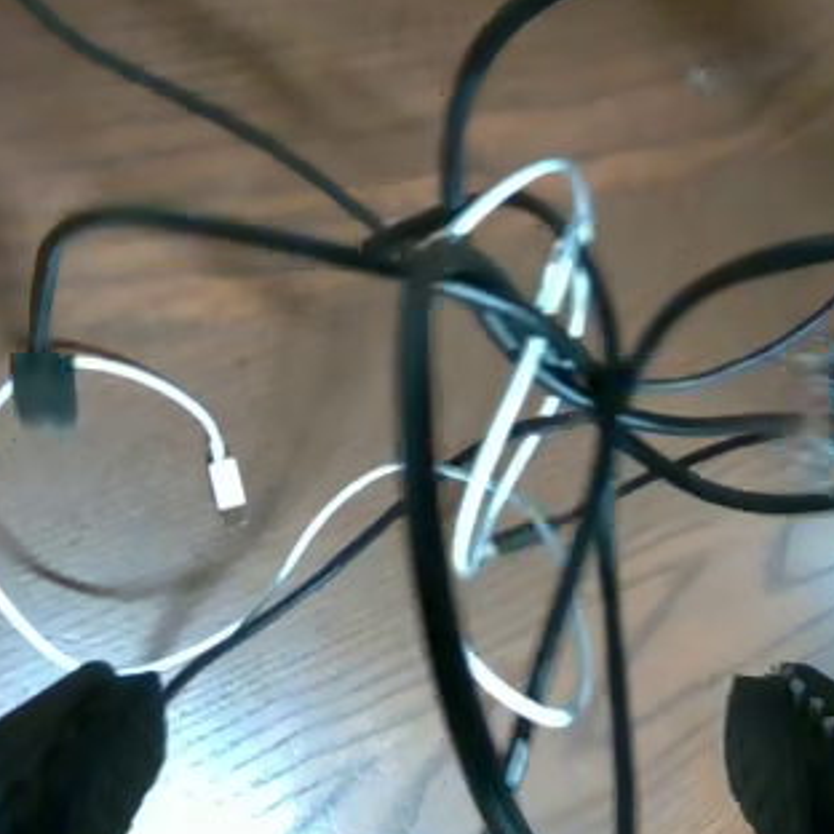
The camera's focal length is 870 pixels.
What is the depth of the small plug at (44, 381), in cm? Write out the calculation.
Real size ≈ 2.5 cm
Endpoints: (44, 351), (44, 426)
Size in pixels = 426 - 351 = 75 px
Depth = focal length * real size / size in pixels = 870 * 2.5 / 75 = 29.0 cm
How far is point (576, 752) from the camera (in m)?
0.394
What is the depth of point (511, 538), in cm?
37.4
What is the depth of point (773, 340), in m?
0.461
